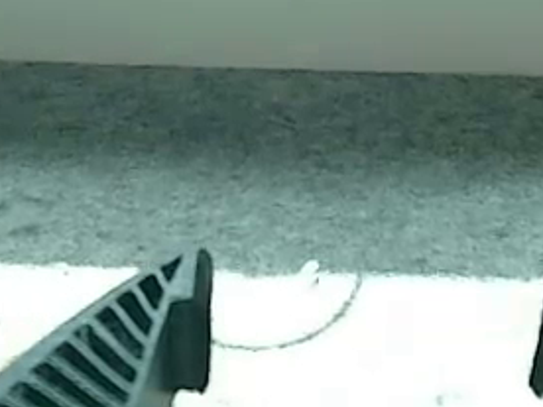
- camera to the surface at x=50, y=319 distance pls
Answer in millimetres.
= 356
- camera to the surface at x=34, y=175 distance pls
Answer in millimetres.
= 429
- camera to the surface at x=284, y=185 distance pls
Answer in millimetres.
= 426
